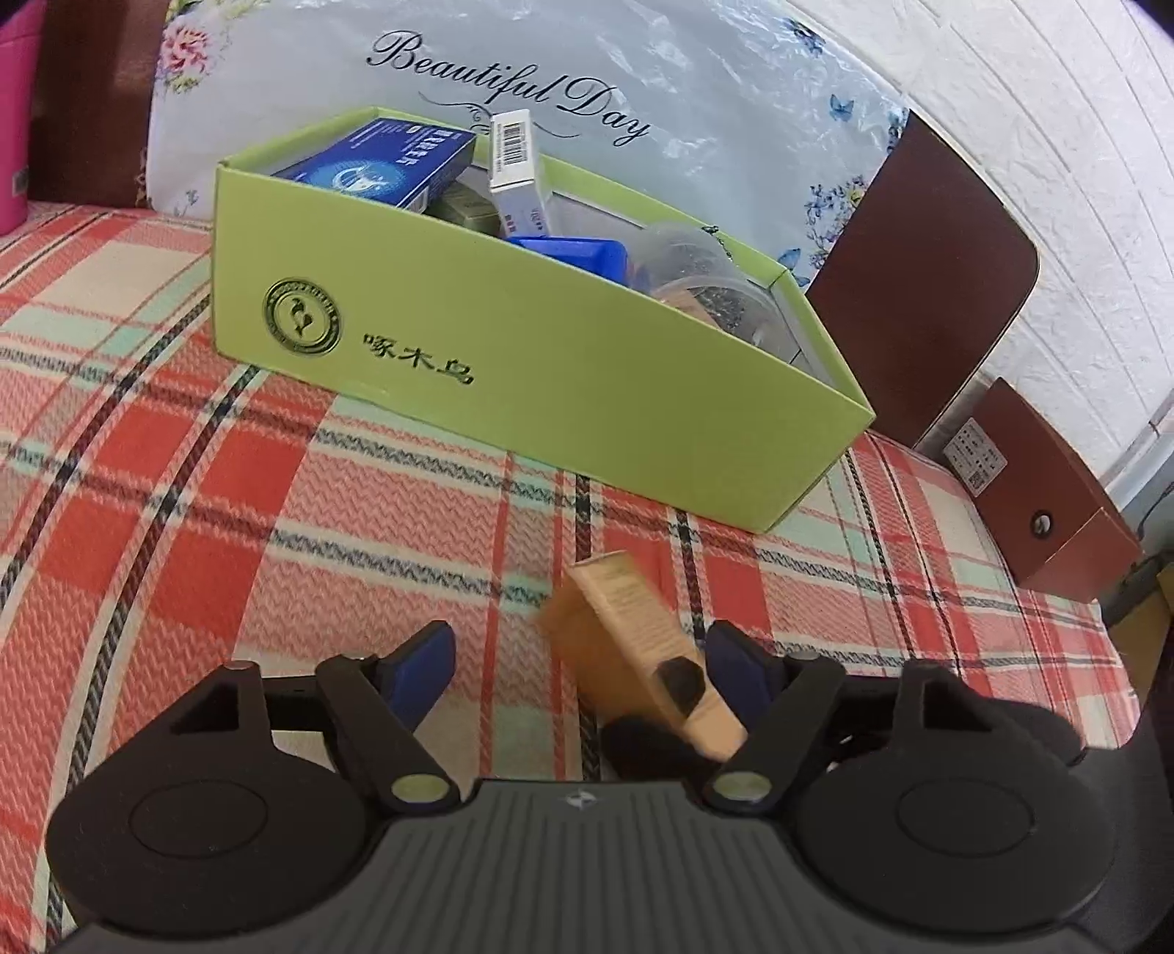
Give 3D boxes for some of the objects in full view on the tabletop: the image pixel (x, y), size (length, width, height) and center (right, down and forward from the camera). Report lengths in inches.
1. brown box: [613, 631], [2.9, 1.0, 1.2], [0.6, 2.5, 6.5] in

